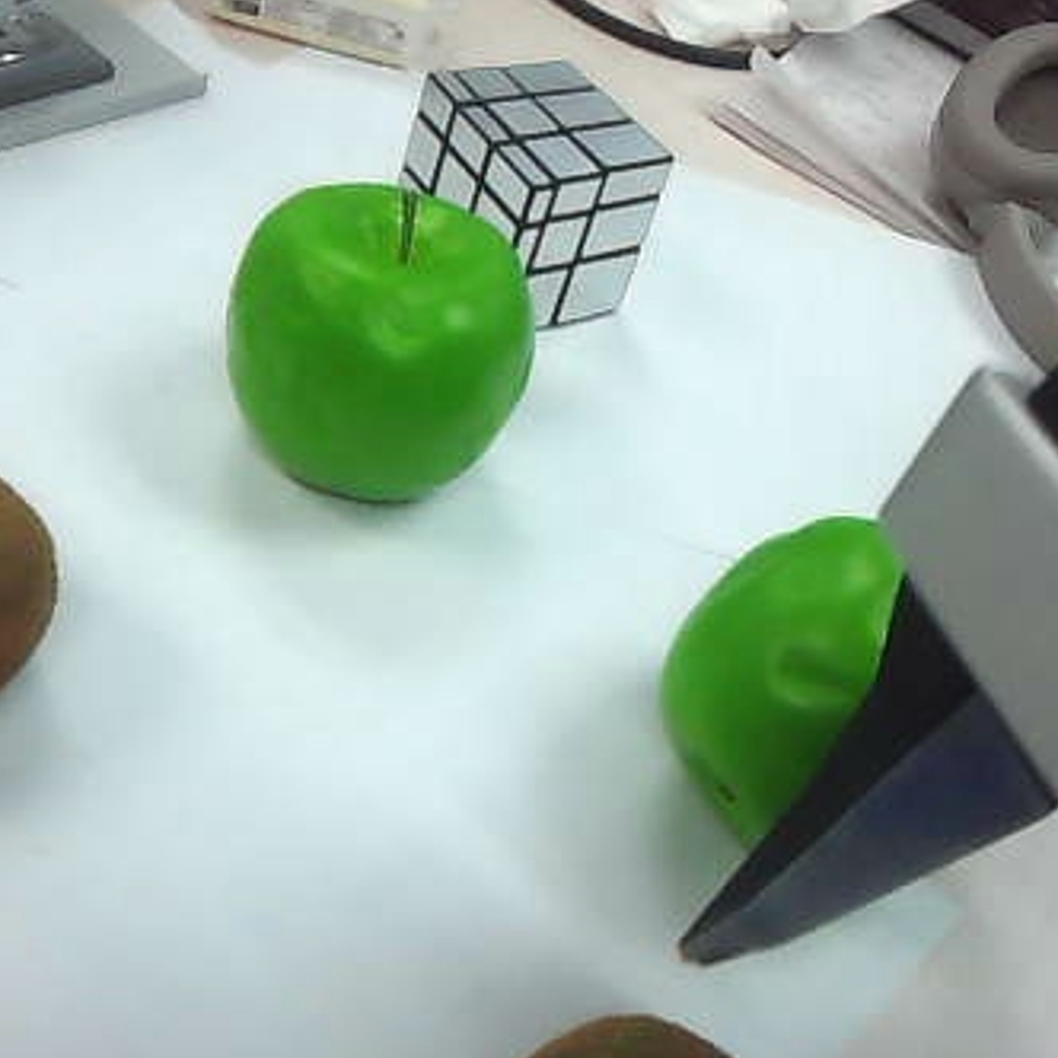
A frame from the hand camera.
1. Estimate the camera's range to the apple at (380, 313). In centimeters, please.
34.1 centimeters
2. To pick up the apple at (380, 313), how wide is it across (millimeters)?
76 millimeters
